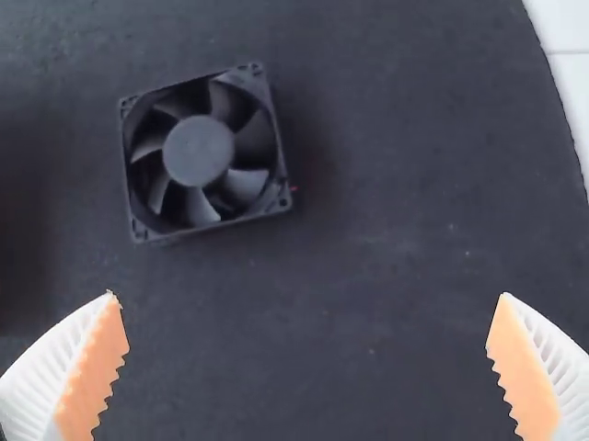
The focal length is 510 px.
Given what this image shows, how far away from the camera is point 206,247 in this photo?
0.304 meters

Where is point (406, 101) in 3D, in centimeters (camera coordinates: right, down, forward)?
(6.7, -8.3, 30.8)

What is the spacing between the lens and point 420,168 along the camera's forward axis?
30.2cm

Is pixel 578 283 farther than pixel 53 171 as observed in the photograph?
No

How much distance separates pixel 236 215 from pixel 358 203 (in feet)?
0.244

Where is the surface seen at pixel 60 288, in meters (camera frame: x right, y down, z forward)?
(-0.163, 0.039, 0.306)

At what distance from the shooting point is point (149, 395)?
0.296 meters

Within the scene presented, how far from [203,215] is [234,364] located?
0.092m

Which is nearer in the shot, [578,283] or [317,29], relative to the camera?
[578,283]

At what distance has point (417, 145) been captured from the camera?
304 mm

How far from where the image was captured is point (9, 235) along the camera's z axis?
313 mm

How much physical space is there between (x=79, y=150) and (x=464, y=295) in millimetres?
270

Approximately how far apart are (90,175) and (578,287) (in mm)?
335

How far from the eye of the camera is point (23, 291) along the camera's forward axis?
12.12 inches

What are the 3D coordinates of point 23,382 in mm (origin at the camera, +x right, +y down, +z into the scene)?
(-64, 35, 94)

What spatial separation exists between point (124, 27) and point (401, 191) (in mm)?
233

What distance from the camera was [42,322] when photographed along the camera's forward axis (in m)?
0.305

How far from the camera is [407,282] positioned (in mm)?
294

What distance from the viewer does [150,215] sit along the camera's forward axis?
278 millimetres

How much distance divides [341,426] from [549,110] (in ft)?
0.823
